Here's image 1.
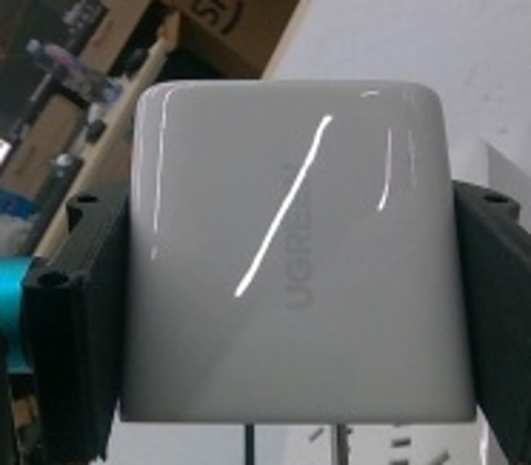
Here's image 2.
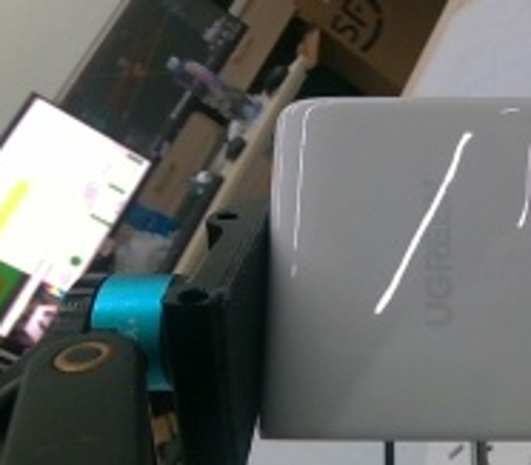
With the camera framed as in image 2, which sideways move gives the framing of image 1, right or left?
right
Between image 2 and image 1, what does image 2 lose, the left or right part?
right
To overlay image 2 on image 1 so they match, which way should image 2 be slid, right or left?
left
